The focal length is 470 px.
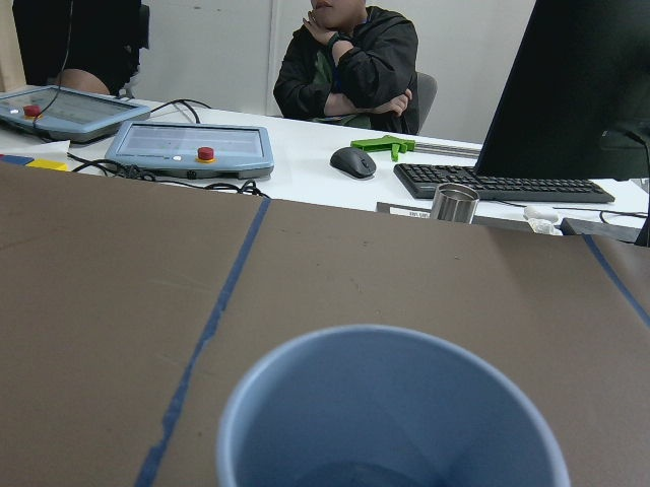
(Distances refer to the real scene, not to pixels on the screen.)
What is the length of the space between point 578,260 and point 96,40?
4.695 feet

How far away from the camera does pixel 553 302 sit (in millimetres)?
459

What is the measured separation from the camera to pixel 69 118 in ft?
3.09

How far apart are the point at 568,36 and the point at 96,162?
29.38 inches

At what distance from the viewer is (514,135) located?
61.2 centimetres

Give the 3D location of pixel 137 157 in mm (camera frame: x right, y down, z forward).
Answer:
(-329, -147, 820)

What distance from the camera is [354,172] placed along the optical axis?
0.94m

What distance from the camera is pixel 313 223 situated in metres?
0.54

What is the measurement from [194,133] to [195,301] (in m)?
0.64

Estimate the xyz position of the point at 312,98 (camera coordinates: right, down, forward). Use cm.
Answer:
(-4.0, -41.1, 134.7)

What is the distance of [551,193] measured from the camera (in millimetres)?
939

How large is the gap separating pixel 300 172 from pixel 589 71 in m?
0.51

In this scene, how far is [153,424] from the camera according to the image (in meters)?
0.29

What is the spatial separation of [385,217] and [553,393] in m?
0.28

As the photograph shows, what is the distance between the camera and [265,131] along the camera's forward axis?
1004 mm

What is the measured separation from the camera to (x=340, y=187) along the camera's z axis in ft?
2.89

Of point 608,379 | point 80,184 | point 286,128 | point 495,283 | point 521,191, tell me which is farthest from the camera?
point 286,128

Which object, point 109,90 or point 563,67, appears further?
point 109,90

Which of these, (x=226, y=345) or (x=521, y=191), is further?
(x=521, y=191)

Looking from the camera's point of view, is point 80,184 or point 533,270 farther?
point 80,184

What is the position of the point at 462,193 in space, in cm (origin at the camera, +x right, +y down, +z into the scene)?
(18.5, -6.6, 63.9)

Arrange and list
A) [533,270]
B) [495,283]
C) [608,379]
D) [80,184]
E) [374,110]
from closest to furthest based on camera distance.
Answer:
[608,379] → [495,283] → [533,270] → [80,184] → [374,110]

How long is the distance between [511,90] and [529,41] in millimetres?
58
